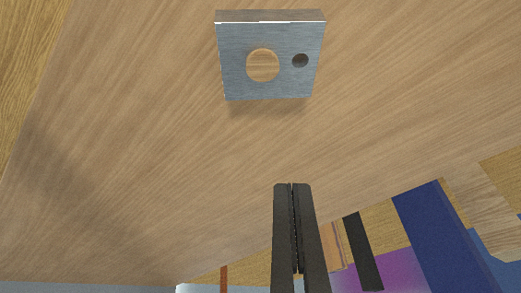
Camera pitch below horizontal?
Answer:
36 deg.
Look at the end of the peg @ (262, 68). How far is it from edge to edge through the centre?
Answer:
3.2 centimeters.
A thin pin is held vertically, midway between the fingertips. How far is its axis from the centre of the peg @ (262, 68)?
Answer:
2.8 centimeters.
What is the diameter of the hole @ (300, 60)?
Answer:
1.7 centimeters.
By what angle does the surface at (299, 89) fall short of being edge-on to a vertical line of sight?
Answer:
90 deg.
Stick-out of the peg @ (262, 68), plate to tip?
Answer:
0.9 centimeters.
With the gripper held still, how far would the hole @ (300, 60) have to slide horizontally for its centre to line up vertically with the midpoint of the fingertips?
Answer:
4.3 centimeters.
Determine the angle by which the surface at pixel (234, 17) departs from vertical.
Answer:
0 deg.
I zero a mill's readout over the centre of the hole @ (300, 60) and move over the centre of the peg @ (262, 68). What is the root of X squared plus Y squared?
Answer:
3.7 centimeters.
